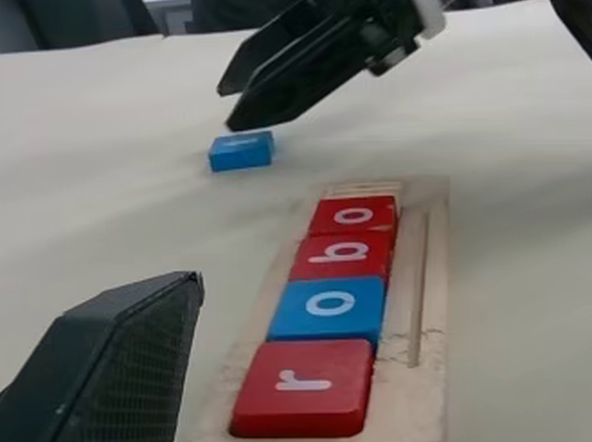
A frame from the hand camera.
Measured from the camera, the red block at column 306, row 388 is 17.0 cm away.
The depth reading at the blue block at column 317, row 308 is 20.2 cm.
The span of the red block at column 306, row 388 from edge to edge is 3.1 cm.
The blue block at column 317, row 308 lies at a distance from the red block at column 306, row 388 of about 3.6 cm.
